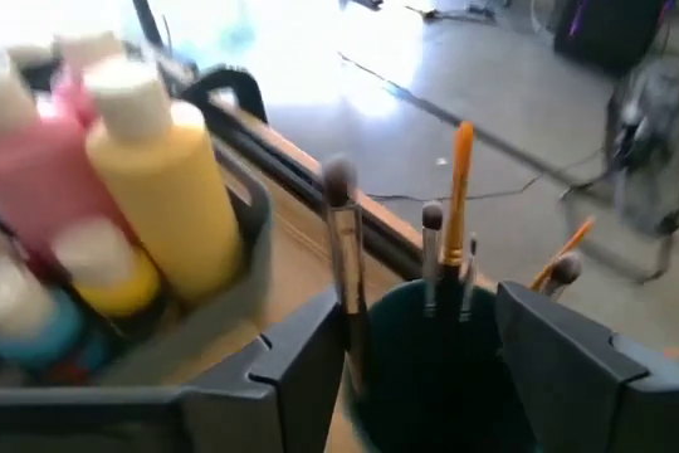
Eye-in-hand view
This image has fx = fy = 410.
If objects are stored in an array ordered by image column, with index 0 at the left, which gets the last index: the yellow bottle at (149, 144) or the pink bottle at (43, 190)? Answer: the yellow bottle
If a scanner bar swept this photo starting at its right side, which would it pass over later, the yellow bottle at (149, 144) or the pink bottle at (43, 190)? Answer: the pink bottle
